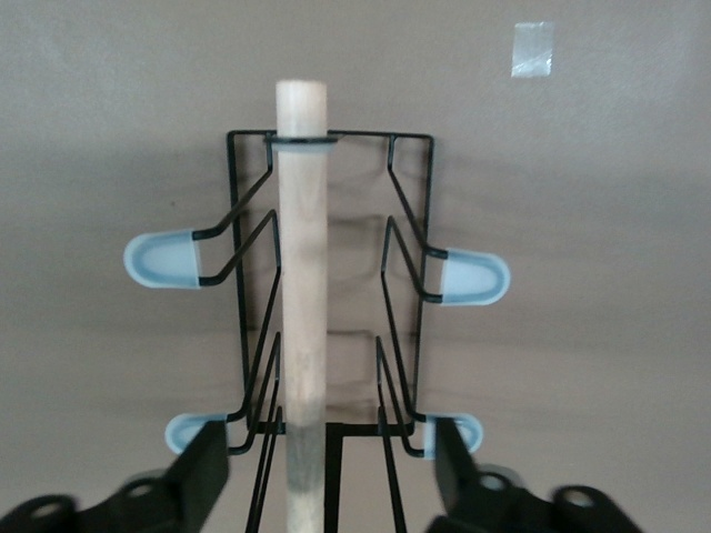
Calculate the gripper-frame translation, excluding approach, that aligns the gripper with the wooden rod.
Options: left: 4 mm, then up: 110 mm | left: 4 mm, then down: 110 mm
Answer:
left: 4 mm, then up: 110 mm
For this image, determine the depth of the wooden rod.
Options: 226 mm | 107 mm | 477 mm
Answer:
107 mm
